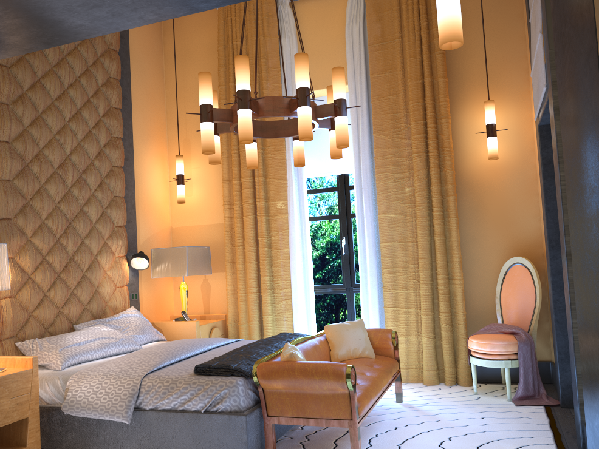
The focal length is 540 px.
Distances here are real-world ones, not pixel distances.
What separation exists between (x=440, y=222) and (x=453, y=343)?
43.9 inches

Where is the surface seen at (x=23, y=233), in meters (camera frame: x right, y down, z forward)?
(-2.13, 0.07, 4.18)

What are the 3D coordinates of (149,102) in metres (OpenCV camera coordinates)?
(-1.66, -1.36, 6.02)

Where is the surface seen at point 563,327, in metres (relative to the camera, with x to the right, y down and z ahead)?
(1.99, 0.78, 4.04)

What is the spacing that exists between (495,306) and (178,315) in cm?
334

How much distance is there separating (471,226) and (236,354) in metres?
2.64

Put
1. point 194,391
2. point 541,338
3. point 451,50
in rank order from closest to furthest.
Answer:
point 194,391 < point 541,338 < point 451,50

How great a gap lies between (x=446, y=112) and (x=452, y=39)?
3150 millimetres

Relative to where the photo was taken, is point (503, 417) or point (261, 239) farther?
point (261, 239)

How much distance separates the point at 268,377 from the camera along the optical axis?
10.4ft

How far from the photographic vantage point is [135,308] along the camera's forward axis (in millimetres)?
5224

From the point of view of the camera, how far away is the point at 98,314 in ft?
15.9

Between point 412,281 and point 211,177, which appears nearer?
point 412,281

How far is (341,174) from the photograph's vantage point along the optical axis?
5782mm

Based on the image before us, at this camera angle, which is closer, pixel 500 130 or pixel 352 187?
pixel 500 130

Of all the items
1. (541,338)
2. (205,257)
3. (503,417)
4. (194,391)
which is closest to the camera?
(194,391)

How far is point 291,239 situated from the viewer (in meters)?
5.52

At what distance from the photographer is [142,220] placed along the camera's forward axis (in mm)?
5716

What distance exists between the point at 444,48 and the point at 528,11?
2729 millimetres

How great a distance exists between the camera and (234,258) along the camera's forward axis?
575 centimetres

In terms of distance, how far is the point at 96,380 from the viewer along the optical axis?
3.49 meters

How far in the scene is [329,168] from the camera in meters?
5.82

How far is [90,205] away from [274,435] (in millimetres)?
2779
